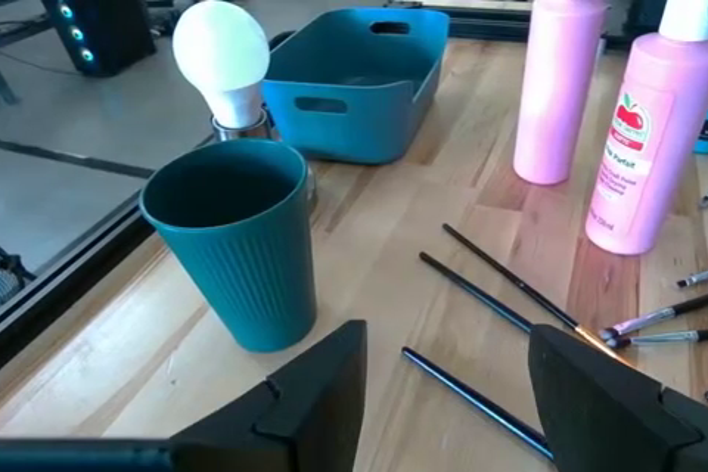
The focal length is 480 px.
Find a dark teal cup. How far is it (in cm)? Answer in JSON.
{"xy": [223, 199], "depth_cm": 27.6}
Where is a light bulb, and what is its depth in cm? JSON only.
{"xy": [220, 43], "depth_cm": 29.0}
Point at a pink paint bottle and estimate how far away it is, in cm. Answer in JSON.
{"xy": [679, 58], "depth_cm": 24.4}
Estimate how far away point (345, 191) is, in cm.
40.8
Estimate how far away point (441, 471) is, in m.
0.23
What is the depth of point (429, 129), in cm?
48.1
